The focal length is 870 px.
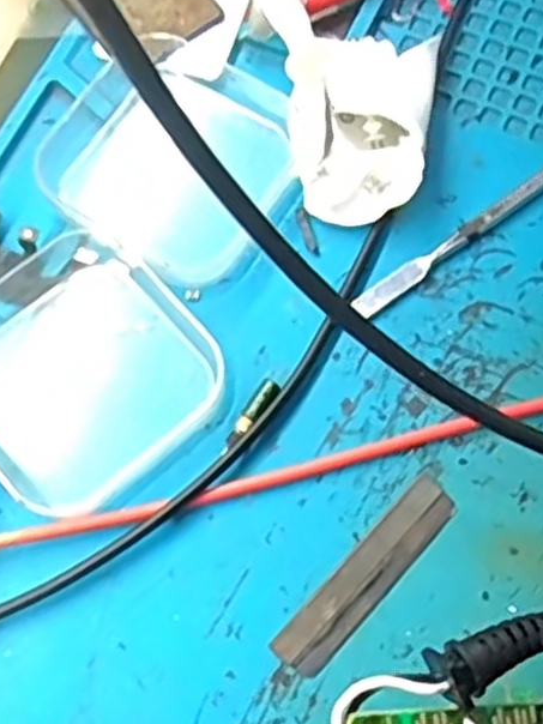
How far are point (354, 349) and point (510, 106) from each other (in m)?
0.09

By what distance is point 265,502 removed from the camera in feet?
0.73

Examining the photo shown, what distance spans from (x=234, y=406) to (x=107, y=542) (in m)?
0.05

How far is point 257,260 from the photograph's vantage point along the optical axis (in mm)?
250

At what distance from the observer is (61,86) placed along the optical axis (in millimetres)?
272

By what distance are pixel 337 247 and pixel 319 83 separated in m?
0.05

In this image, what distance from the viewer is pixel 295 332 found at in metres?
0.24

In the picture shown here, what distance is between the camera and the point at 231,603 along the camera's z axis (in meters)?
0.21

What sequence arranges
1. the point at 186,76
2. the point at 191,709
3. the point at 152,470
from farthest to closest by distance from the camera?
the point at 186,76 > the point at 152,470 > the point at 191,709

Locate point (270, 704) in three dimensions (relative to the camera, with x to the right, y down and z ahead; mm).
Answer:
(0, 82, 206)

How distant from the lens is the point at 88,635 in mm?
215

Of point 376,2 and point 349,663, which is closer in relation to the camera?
point 349,663

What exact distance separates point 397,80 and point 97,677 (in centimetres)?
18.3

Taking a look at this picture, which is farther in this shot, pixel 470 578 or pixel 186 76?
pixel 186 76

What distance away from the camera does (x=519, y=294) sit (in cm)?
23.9

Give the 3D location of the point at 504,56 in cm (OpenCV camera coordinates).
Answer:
(7.2, -9.4, 26.9)

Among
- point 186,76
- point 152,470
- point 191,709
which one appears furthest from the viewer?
point 186,76

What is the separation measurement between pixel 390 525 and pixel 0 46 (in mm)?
193

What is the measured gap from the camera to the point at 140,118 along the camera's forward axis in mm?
266

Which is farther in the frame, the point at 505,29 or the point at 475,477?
the point at 505,29

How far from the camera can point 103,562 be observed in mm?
221

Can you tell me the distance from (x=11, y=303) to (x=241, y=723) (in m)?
0.13

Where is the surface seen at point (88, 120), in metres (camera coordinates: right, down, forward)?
(-0.055, -0.072, 0.266)
